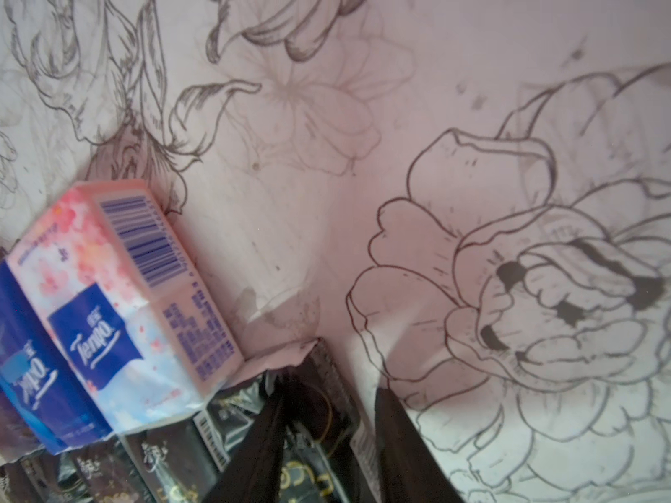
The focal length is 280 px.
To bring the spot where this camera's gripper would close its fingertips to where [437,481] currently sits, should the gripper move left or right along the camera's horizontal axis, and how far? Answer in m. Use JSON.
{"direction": "right", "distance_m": 0.022}

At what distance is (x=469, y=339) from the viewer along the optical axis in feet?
0.280

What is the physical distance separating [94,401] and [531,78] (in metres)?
0.169

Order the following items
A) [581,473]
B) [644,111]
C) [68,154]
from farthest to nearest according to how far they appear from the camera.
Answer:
[68,154] > [581,473] > [644,111]

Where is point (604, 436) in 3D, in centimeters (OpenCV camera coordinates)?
(7.6, 4.9, 8.1)

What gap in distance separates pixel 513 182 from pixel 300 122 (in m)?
0.060

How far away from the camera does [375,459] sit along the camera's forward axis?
104 mm

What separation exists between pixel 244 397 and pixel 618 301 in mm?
108

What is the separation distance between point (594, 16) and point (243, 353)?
0.135m

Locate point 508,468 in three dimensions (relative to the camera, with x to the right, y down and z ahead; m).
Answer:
(0.056, 0.065, 0.093)

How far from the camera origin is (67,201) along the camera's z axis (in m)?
0.082

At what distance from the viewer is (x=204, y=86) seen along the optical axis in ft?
0.292

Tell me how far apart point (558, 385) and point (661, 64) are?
0.246 feet

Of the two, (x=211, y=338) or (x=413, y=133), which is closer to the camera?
(x=413, y=133)

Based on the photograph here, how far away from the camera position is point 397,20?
69mm

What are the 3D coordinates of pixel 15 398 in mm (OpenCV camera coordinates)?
(-137, 59, 120)

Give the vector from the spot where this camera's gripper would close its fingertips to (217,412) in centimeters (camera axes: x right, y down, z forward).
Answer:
(-4.1, 0.3, 0.3)

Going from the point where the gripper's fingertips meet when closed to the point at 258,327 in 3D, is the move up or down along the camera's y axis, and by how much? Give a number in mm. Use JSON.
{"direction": "up", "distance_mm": 22}

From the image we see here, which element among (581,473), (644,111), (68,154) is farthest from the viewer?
(68,154)

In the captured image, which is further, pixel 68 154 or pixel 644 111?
pixel 68 154

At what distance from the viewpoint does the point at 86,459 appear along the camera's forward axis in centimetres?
12.6

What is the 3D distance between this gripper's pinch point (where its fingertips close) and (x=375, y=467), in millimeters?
28

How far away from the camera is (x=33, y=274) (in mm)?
94

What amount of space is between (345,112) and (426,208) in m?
0.034

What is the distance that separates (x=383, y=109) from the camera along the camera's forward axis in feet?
0.248

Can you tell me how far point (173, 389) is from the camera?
0.295 ft
